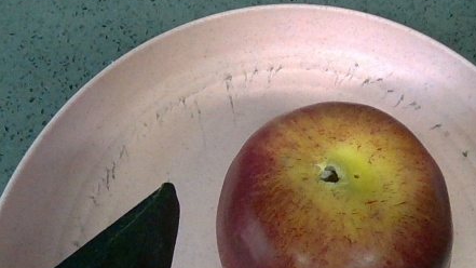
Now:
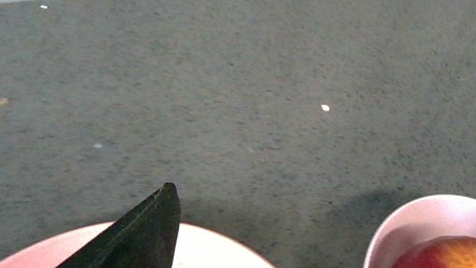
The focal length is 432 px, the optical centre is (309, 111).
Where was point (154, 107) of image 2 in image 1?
out of view
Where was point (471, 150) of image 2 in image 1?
out of view
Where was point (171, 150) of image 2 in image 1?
out of view
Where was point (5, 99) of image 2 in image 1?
out of view
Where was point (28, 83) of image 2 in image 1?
out of view
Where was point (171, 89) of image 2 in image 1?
out of view
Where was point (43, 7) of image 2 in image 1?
out of view
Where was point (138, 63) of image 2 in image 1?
out of view
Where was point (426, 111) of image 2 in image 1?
out of view
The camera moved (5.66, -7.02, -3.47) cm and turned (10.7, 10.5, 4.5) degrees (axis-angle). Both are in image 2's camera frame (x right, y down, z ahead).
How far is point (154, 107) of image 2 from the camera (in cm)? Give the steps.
In image 1: out of view, so can't triangulate
Depth by eye ≈ 33.2 cm
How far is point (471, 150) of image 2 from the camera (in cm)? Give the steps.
In image 1: out of view, so can't triangulate
Depth by eye ≈ 35.7 cm
